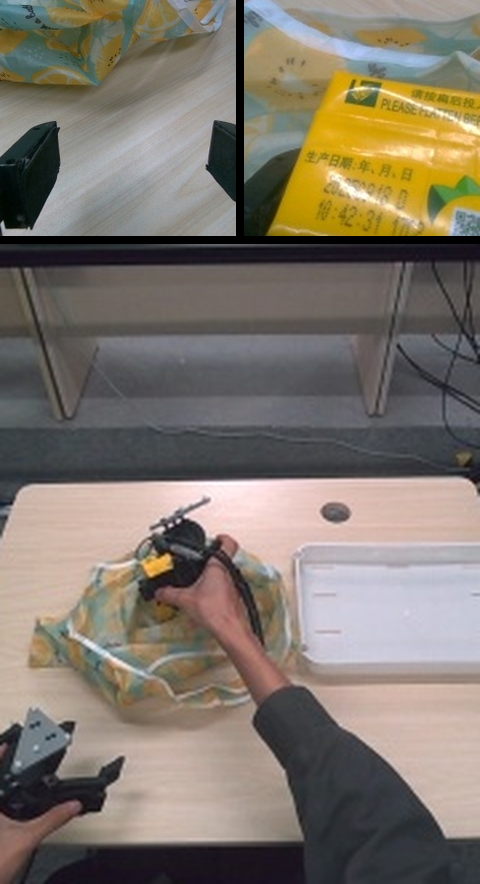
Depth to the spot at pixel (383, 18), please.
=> 244 mm.
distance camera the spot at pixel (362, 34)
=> 238 mm.
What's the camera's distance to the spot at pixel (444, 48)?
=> 220 mm.
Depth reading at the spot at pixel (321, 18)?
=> 252 mm.
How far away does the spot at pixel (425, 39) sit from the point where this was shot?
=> 227 mm.
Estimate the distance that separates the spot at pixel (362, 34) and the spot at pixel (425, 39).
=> 42 mm.
